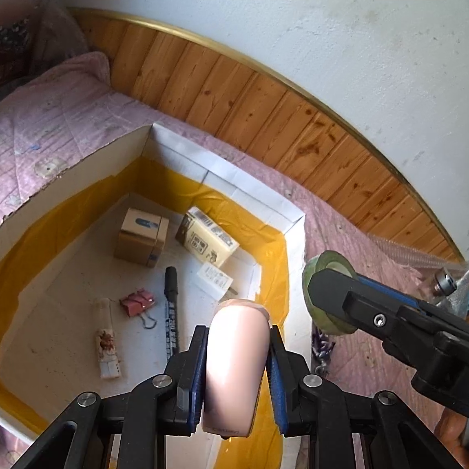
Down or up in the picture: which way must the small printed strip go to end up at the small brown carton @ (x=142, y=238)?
up
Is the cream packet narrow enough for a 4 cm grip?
no
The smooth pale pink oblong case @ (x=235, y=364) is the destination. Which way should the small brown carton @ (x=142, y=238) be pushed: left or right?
right
